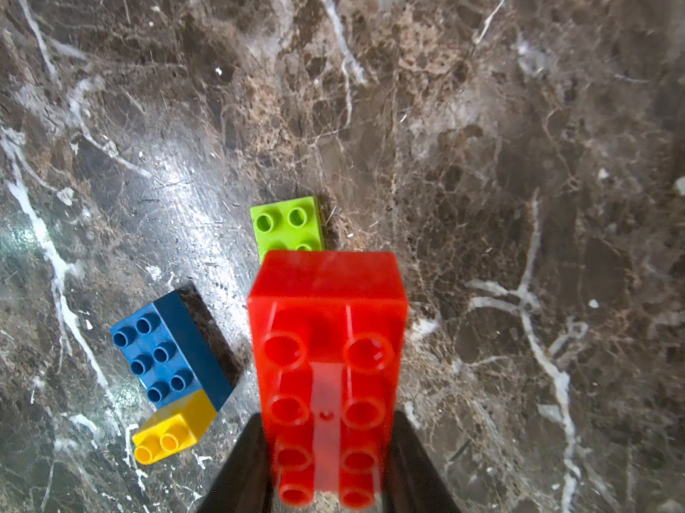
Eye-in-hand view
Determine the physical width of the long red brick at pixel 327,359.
~3.1 centimeters

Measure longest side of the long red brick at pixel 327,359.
~6.4 centimeters

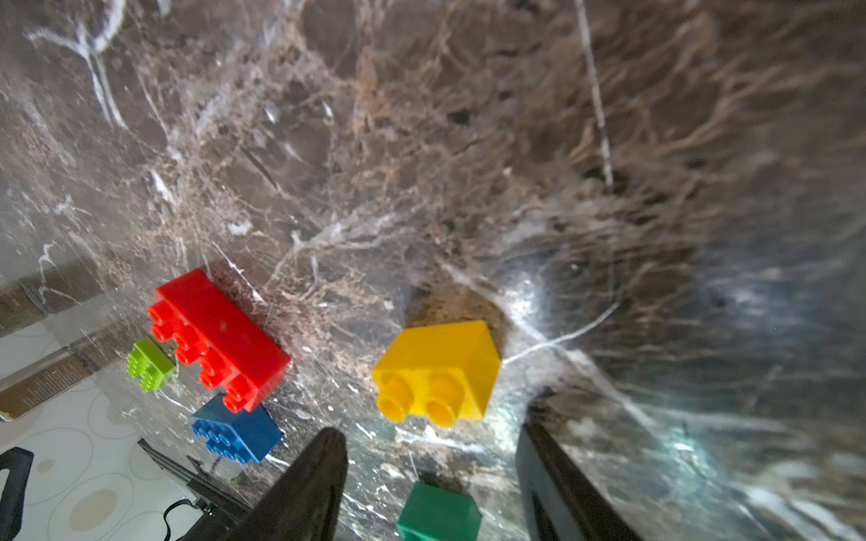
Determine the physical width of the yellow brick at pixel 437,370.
~3.7 centimeters

